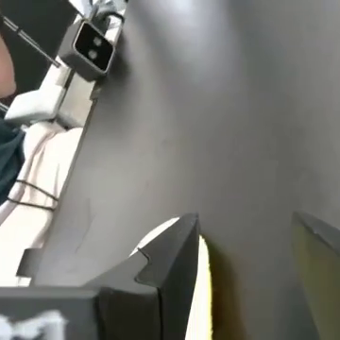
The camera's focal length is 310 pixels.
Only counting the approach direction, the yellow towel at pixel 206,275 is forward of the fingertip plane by 42 mm.
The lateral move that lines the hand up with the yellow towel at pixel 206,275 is 15 mm to the left.
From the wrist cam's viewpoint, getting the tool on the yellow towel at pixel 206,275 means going down.
